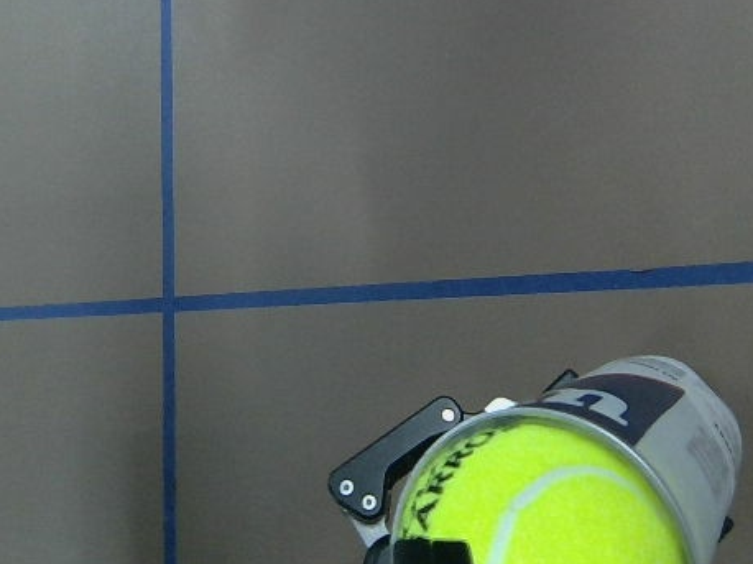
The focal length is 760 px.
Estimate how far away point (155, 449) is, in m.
0.504
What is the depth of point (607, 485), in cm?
17.0
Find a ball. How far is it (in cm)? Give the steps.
Position in the image: (528, 490)
Edges: (403, 493), (656, 493)
Apparent size = 656 - 403 = 253 px
True size ~ 5.8 cm
Depth = focal length * true size / apparent size = 760 * 5.8 / 253 = 17.4 cm
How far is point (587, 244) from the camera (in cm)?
39.3
